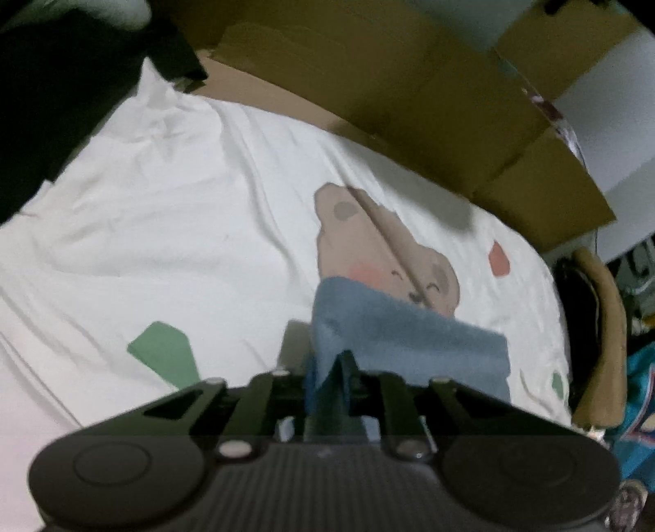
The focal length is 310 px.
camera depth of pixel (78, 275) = 6.3 inches
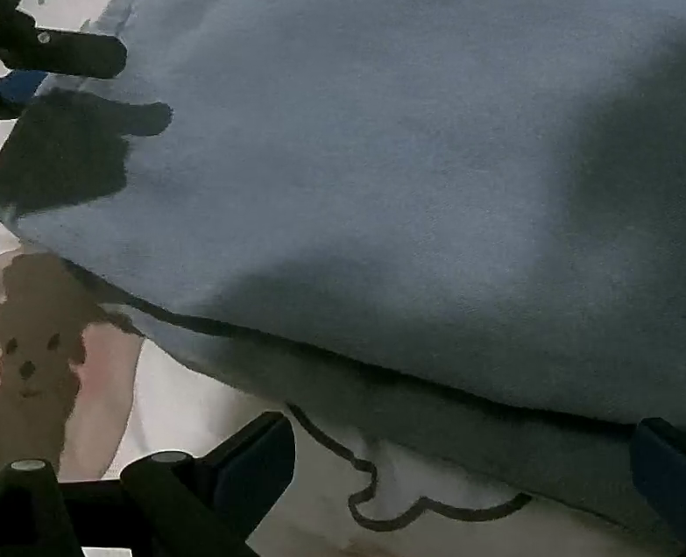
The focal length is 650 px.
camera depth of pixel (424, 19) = 9.6 inches
